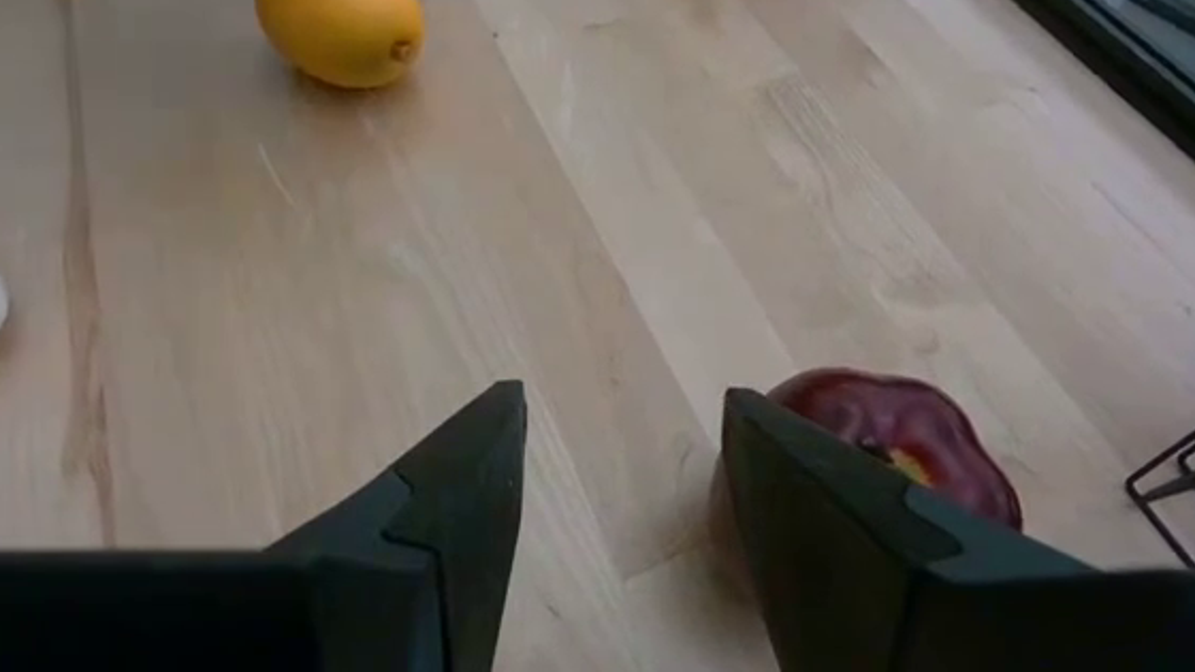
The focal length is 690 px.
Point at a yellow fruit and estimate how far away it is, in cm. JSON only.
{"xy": [340, 13], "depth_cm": 27.8}
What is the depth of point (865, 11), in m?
0.382
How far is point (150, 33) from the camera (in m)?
0.327
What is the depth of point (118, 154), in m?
0.286
